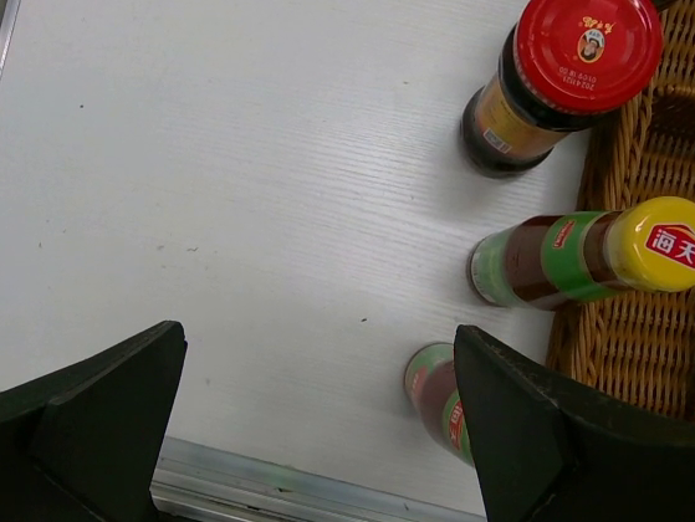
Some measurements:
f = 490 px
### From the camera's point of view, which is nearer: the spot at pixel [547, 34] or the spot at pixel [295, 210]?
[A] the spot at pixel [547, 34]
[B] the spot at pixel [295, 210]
A

